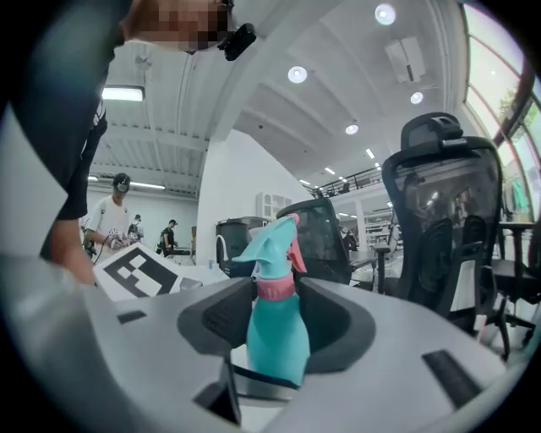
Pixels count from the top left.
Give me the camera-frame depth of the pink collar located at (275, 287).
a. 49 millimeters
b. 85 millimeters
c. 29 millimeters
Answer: b.
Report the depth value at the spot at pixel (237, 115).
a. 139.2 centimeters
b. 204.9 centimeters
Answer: a.
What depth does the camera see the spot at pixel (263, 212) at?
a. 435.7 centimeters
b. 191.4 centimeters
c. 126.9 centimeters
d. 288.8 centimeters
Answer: d.
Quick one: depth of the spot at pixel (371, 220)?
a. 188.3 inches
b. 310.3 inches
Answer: a.
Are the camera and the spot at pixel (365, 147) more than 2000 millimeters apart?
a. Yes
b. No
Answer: a.
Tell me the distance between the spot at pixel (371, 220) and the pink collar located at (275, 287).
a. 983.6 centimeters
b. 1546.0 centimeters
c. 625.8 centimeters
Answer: c.
